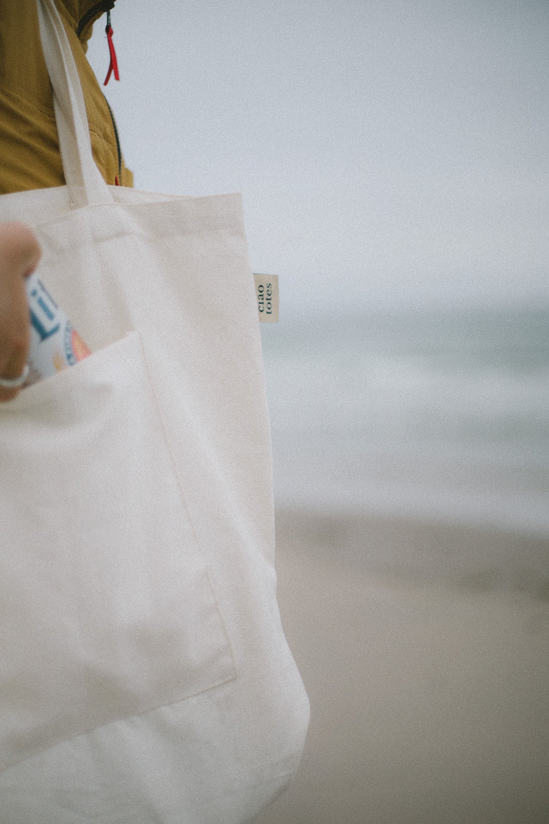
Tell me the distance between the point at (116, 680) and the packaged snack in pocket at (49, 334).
20.6 centimeters
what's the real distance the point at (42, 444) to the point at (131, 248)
14.9 centimeters
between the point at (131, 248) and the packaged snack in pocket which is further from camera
the point at (131, 248)
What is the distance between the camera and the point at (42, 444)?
29.3 centimeters
